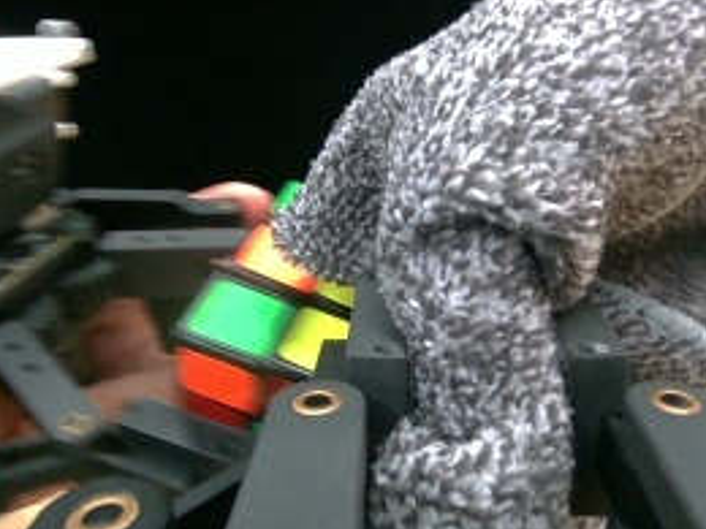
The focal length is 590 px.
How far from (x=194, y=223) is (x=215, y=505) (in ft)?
0.519

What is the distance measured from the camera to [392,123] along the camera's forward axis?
90mm

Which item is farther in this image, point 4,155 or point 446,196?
point 4,155

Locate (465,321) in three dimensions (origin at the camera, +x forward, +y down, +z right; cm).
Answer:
(7.2, 0.7, 1.4)

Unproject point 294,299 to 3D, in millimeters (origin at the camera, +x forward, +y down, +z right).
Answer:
(144, 9, -14)

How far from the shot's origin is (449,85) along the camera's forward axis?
0.080 meters

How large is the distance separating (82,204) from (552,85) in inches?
6.93

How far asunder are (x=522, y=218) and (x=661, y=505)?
0.035 metres

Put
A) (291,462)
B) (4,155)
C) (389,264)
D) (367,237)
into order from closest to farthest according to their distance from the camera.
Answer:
(291,462) < (389,264) < (367,237) < (4,155)

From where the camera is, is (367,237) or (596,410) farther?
(367,237)

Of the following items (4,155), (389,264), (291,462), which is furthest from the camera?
(4,155)

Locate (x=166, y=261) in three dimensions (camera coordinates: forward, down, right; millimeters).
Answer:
(195, -1, -59)

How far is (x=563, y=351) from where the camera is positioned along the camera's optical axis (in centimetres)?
7.5

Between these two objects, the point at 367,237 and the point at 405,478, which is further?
the point at 367,237

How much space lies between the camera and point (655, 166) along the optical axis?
0.244 feet

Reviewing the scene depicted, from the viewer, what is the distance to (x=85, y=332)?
0.207 meters

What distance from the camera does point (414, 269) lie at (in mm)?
77

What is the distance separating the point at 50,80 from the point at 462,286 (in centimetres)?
14.6

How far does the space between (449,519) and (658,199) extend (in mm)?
53

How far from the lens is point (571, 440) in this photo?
7.1 cm

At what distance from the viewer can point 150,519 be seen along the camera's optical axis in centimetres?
5.7

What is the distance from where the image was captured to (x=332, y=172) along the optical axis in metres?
0.102
